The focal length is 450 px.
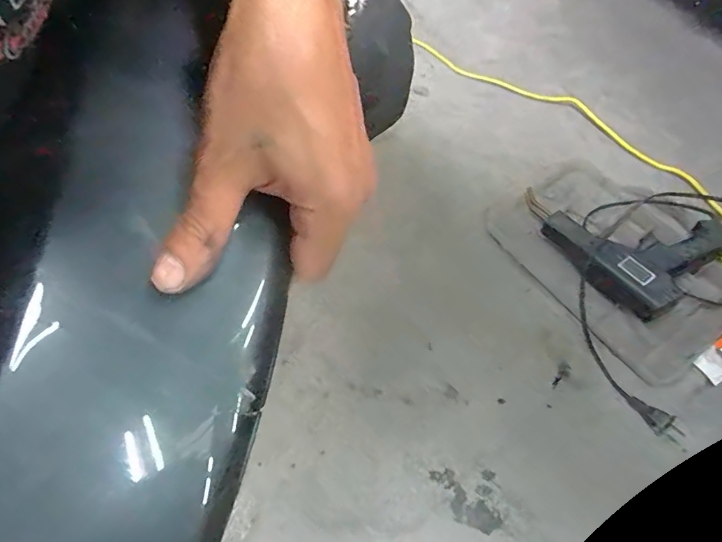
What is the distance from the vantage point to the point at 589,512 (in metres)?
0.445

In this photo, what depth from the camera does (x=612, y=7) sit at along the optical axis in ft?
3.330

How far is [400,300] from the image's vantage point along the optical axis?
0.583m

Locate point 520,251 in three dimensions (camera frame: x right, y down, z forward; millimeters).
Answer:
(218, -26, 607)

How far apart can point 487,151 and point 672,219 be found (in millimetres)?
276

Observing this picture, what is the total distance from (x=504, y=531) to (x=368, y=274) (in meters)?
0.326

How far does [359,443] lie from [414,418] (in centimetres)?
6.8

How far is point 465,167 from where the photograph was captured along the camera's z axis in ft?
2.284

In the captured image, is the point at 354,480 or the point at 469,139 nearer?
the point at 354,480

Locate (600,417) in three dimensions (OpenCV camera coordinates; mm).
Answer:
(267, 163, 493)

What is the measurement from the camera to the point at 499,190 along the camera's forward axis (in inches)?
26.11

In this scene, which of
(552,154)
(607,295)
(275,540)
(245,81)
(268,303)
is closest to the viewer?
(245,81)

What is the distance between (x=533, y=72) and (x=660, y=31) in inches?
13.27

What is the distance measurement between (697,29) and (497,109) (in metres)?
0.440

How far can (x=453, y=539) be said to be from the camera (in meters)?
0.445

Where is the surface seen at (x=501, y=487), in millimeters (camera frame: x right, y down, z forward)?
(147, 226, 465)

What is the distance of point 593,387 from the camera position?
513 mm

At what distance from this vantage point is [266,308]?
0.732 feet

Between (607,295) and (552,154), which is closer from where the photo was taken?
(607,295)

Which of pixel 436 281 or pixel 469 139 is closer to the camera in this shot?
pixel 436 281

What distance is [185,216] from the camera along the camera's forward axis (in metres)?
0.187

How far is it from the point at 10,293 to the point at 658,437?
0.571 meters

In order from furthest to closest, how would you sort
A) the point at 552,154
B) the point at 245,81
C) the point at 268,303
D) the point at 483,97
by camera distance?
the point at 483,97
the point at 552,154
the point at 268,303
the point at 245,81
